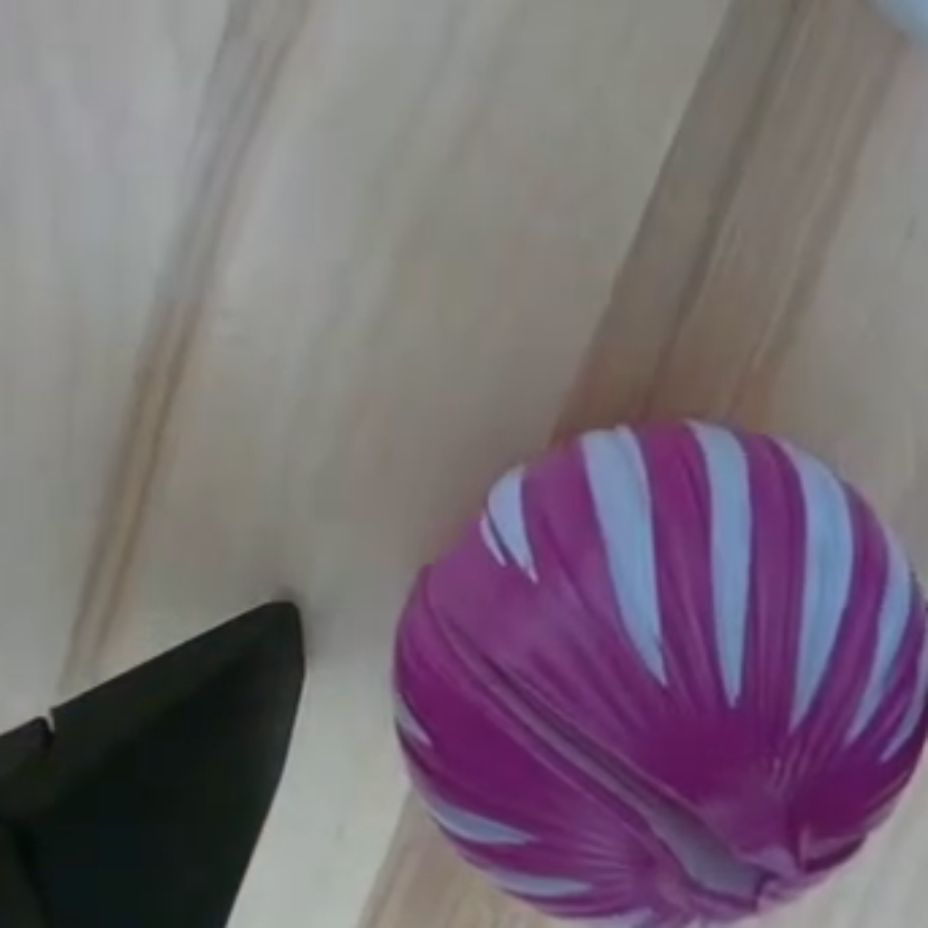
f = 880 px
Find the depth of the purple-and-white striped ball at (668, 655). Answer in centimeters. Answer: 8 cm
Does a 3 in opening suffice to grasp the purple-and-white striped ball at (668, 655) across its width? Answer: Yes
